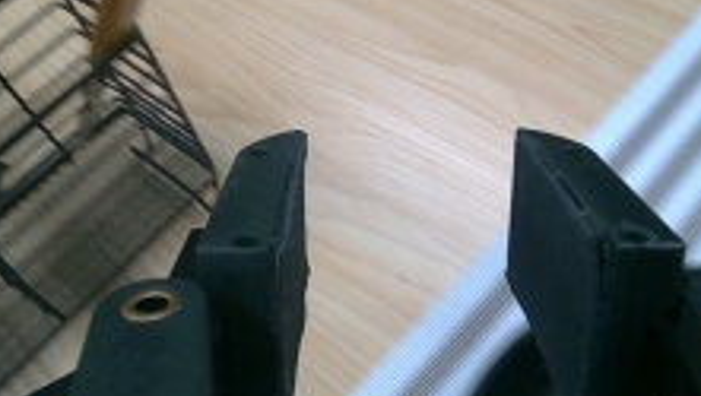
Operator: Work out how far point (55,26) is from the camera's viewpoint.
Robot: Roughly 48 cm from the viewpoint.
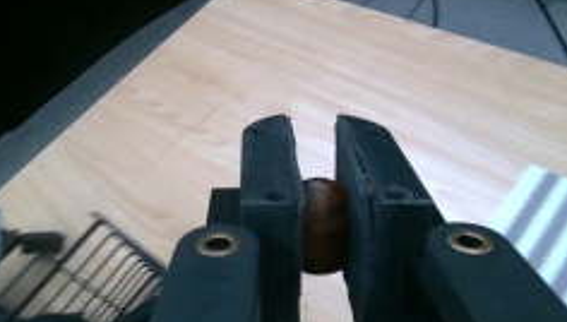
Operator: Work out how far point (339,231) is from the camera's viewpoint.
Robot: Roughly 9 cm from the viewpoint.
